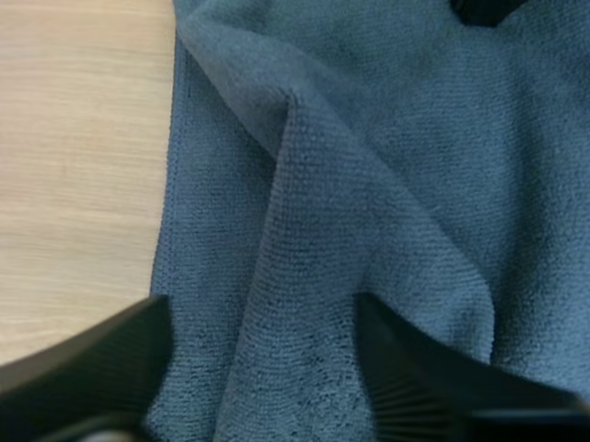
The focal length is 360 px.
Can you tell how far the spot at pixel [21, 81] is from the camera?
Options: 440 mm | 167 mm | 102 mm | 271 mm
167 mm
How far back from the lens is the spot at pixel [439, 158]?
Options: 144 mm | 264 mm
144 mm
From the viewpoint of this shot, is the spot at pixel [135, 56] under 120 mm away?
Options: Yes | No
No
Between the spot at pixel [532, 116] and the spot at pixel [128, 92], which is at greater depth?
Options: the spot at pixel [128, 92] | the spot at pixel [532, 116]
the spot at pixel [128, 92]
Could you work out the distance between the spot at pixel [128, 92] and the spot at pixel [532, 116]?
Options: 174 mm | 91 mm | 47 mm
174 mm
How far off is the spot at pixel [229, 238] from whoever took this picture?
Options: 70 mm | 34 mm | 144 mm
144 mm
How far is the spot at pixel [566, 119] from me, looking through this camera?
Options: 260 mm | 137 mm
137 mm
What is the true 3D distance from the spot at pixel [229, 238] to the spot at pixel [439, 158]?
Options: 19 mm | 90 mm | 42 mm
90 mm
